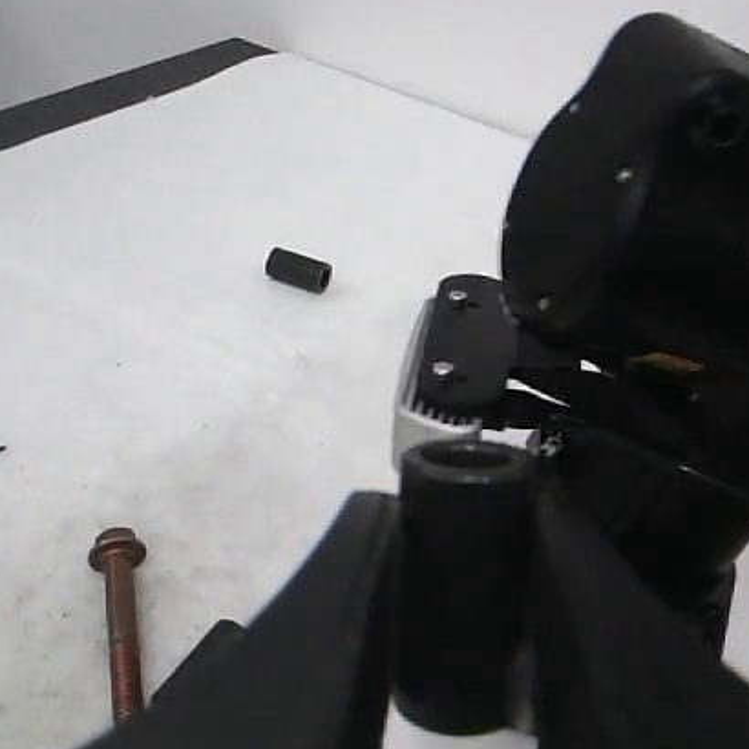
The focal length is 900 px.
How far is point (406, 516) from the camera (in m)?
0.11
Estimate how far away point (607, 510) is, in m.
0.24
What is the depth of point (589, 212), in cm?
19.2
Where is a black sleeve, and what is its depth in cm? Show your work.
Position in the image: (463, 605)
Endpoints: (451, 735), (472, 438)
Size in pixels = sqrt((472 - 451)^2 + (735 - 438)^2) = 298 px
True size ≈ 3.5 cm
Depth = focal length * true size / size in pixels = 900 * 3.5 / 298 = 10.6 cm
